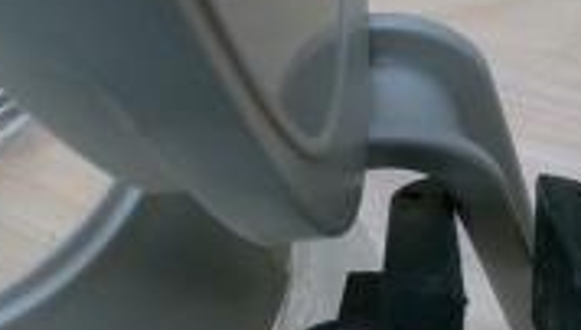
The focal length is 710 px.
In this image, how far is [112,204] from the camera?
87 millimetres

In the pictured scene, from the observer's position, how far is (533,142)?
0.606 ft

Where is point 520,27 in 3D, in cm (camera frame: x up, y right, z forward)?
(4.2, 7.1, 21.1)

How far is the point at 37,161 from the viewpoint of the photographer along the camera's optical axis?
24.8cm

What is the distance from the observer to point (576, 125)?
0.183 m

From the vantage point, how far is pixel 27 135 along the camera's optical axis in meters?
0.257

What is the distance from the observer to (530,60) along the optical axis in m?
0.202

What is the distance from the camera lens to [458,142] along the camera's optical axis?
3.65 inches

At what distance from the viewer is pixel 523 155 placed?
7.23 inches

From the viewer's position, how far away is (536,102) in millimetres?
192
